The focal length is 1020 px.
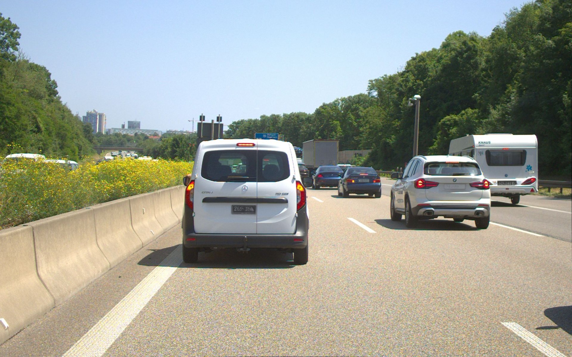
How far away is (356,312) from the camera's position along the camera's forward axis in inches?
400

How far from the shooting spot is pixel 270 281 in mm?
12772

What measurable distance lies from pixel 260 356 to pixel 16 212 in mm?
4808

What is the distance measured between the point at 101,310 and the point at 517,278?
19.3ft

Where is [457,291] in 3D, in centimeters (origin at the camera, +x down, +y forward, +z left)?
(136, 1195, -203)

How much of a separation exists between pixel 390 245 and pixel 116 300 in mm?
8256

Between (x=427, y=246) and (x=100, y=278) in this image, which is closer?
(x=100, y=278)

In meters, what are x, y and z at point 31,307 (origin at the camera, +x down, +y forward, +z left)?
(1.17, 9.10, 2.25)

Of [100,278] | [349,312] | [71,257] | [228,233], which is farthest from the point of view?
[228,233]

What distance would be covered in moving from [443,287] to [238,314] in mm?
3277

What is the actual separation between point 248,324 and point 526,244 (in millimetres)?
10700

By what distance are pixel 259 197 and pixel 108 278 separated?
7.48 ft

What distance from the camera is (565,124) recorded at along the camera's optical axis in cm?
7465

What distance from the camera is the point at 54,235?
10705 mm

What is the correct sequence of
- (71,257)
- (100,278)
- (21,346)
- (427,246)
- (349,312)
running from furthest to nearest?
(427,246) > (100,278) > (71,257) > (349,312) > (21,346)

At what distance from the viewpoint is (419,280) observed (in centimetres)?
1304

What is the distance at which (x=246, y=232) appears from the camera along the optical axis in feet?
44.6

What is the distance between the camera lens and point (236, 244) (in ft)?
44.2

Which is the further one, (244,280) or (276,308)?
(244,280)

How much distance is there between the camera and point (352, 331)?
910cm

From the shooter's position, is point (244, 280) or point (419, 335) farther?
point (244, 280)

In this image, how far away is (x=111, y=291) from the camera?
11.6 metres

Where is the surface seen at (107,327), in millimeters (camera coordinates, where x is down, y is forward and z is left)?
(1357, 9136, 1577)
